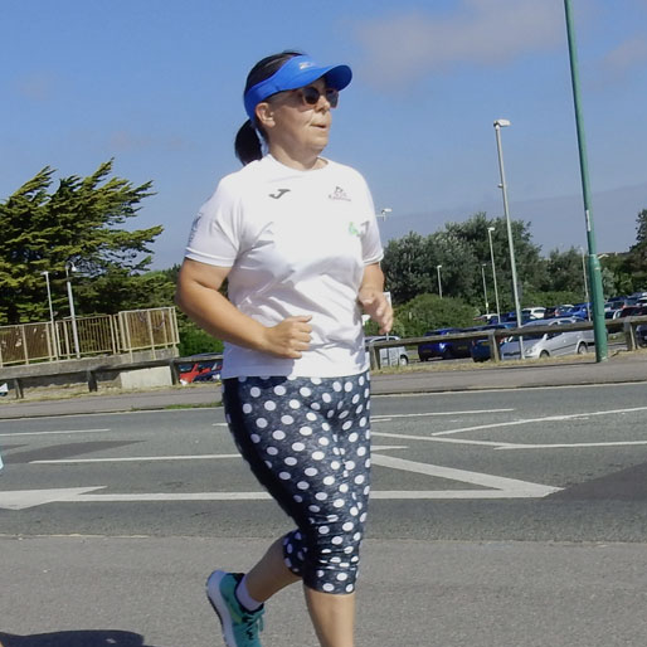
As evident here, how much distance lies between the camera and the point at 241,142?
4240 mm

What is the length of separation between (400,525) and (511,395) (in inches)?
376

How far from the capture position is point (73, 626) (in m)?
5.80

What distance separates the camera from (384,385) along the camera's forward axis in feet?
70.7

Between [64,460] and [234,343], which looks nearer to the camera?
[234,343]

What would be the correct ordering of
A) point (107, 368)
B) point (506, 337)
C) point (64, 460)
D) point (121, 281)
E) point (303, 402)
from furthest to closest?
point (121, 281) → point (107, 368) → point (506, 337) → point (64, 460) → point (303, 402)

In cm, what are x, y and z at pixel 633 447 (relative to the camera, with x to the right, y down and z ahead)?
(227, 92, 1062)

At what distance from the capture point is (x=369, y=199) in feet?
13.9

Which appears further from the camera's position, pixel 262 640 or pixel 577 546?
pixel 577 546

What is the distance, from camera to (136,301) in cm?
5885

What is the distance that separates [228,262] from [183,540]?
172 inches

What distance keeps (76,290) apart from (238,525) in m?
49.9

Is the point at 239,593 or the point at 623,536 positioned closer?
the point at 239,593

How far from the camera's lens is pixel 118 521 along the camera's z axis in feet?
30.5

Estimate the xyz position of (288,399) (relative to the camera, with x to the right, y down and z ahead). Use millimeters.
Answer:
(-96, 212, 3967)

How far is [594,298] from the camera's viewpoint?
23.6 m

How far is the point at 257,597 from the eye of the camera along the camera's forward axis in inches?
174

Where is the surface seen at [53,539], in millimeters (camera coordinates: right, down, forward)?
(-1670, 1335, 8646)

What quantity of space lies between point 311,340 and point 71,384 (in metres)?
32.3

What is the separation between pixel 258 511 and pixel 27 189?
48.4 meters

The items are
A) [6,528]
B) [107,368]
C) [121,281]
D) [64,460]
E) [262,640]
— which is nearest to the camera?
[262,640]

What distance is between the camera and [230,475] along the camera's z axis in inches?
443

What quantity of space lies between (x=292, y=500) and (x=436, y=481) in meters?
5.86
